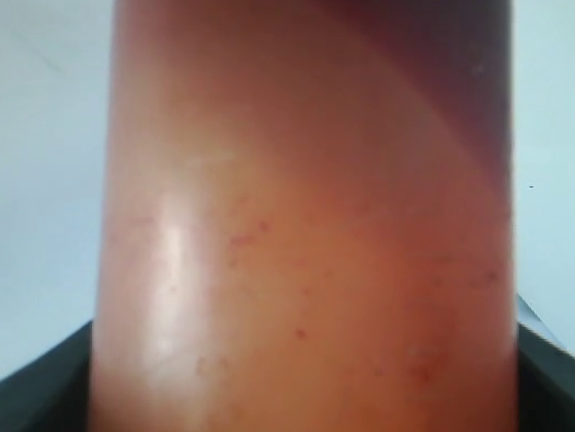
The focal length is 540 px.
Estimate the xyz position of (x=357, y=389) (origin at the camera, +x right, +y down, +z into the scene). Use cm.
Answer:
(0.9, 2.2, 6.9)

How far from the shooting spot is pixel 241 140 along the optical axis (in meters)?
0.07

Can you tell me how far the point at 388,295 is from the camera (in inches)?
2.76

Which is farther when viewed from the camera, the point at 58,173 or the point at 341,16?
the point at 58,173

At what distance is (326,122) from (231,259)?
2.2cm

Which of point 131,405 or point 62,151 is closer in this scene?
point 131,405

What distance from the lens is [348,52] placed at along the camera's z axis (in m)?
0.07

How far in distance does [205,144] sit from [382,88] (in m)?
0.03

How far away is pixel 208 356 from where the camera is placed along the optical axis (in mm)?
70

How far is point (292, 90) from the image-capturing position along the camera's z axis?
7.1 centimetres

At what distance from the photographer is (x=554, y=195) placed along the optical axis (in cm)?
39.4

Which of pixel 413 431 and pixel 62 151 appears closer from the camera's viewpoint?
pixel 413 431

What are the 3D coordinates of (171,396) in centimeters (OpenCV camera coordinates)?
(-1.5, 2.4, 7.2)

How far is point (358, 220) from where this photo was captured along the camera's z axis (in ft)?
0.23

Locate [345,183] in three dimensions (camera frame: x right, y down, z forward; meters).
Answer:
(0.008, -0.004, 0.070)

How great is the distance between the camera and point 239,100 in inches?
2.83

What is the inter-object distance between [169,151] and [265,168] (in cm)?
1.4

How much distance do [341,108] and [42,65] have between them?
0.966ft

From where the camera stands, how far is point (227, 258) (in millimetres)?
70

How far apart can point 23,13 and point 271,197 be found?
301 mm
